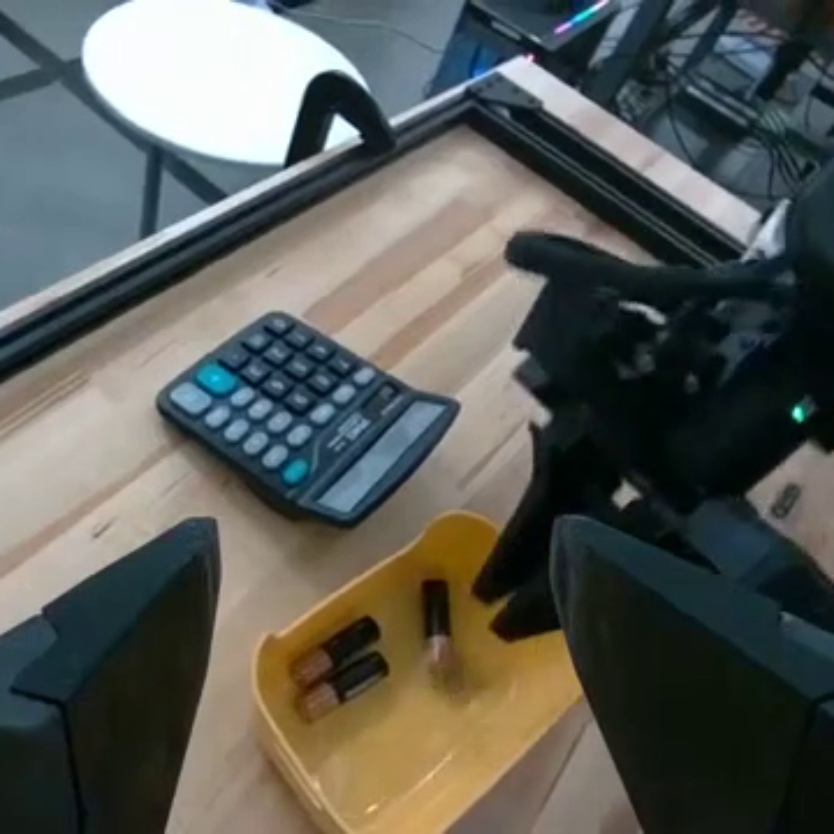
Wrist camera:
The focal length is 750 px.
- In the image, should the yellow tray at 397,763 move up or down to reach the dark calculator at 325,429?
- Up
- If the camera-carrying gripper advances 20 centimeters, do the fingertips travel past the point even with the dark calculator? Return a boolean.
- False
- gripper needs to line up with the yellow tray at 397,763. which way should it move sideways, left or right?
- Right
- As seen in the frame, on which horizontal side of the dark calculator are the fingertips?
- Right
